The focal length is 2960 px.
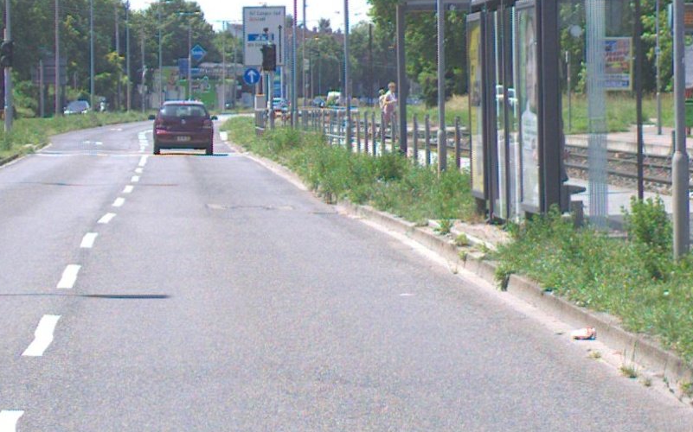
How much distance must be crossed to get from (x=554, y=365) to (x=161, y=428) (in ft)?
12.4

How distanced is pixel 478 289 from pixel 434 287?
56 centimetres

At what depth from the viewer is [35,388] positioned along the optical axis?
1492 centimetres

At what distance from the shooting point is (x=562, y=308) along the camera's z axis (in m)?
20.5

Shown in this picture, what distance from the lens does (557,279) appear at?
857 inches

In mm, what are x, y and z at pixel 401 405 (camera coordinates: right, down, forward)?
(269, 922, 14492)

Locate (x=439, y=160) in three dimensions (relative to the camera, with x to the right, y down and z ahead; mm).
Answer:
(1345, -799, 42848)

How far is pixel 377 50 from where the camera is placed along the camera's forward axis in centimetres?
5426

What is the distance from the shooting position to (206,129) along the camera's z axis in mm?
78649

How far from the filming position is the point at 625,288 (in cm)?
1967

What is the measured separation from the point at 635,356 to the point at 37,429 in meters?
4.82

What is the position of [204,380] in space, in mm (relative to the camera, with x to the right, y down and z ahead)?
(-748, 863, 15629)

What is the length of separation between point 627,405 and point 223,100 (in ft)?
212

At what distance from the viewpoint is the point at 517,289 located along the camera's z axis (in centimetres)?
2243

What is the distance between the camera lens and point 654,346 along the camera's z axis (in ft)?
55.6

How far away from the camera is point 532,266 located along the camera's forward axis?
75.6 feet
